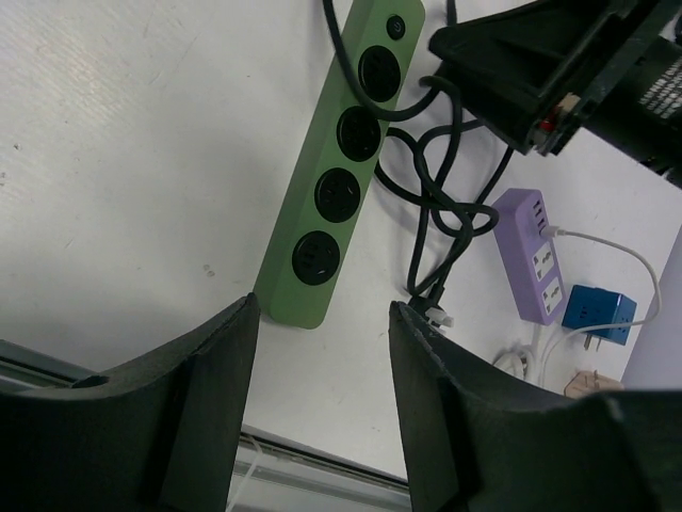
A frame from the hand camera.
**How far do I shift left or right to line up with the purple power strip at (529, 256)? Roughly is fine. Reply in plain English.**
The lateral shift required before the jaws line up with the purple power strip at (529, 256) is 0.20 m right.

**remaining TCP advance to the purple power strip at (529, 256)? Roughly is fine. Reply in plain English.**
Counting only the direction the gripper points, the purple power strip at (529, 256) is ahead of the jaw tips by 0.20 m.

